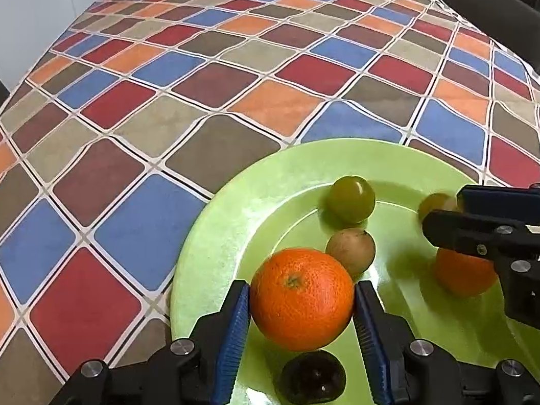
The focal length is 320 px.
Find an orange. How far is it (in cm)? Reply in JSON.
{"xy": [302, 299], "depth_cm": 10.3}
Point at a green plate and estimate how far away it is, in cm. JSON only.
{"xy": [213, 250], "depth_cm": 16.3}
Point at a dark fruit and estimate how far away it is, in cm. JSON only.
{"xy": [312, 377], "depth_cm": 12.1}
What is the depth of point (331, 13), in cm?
44.6
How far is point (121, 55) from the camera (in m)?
0.336
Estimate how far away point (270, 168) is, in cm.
19.7
